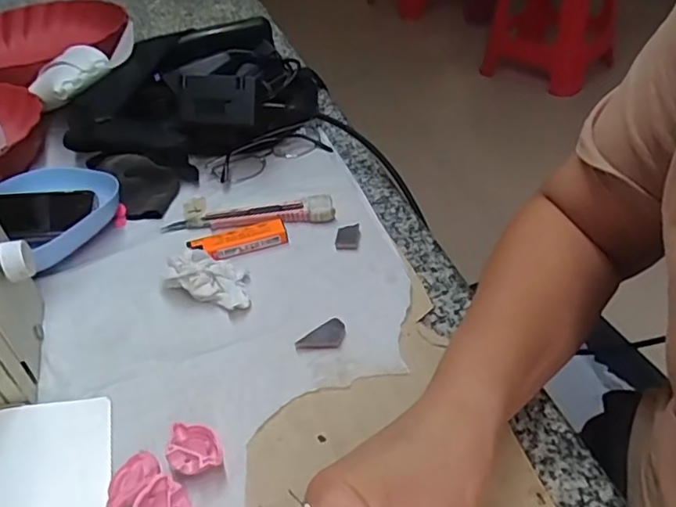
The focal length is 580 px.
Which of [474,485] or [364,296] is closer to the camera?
[474,485]

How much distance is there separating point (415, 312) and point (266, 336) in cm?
10.5

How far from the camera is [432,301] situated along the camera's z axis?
0.42 m

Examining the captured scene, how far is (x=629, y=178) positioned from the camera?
0.32 meters

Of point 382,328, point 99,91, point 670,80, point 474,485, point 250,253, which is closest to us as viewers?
point 474,485

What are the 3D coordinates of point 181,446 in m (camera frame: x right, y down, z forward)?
(-0.089, 0.109, 0.330)

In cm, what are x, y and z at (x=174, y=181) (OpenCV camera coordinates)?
(-15.4, -6.8, 54.9)

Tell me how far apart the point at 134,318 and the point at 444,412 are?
0.854 feet

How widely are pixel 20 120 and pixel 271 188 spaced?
34.7 cm

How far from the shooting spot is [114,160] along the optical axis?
0.56m

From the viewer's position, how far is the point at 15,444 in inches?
13.30

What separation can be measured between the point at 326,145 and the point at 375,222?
143 mm

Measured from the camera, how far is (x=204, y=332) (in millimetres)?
409

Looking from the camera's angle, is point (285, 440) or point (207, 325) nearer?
point (285, 440)

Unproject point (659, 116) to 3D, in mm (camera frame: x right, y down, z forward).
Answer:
(160, -68, 290)

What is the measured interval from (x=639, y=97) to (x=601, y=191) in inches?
2.37

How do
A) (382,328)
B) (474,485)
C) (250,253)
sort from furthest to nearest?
(250,253)
(382,328)
(474,485)

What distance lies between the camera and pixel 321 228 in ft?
1.59

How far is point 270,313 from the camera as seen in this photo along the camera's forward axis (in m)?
0.41

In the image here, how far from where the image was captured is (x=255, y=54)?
652 millimetres

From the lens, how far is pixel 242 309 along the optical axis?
422 mm

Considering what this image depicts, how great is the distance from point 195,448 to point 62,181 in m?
0.32

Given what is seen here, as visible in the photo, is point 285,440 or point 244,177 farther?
point 244,177
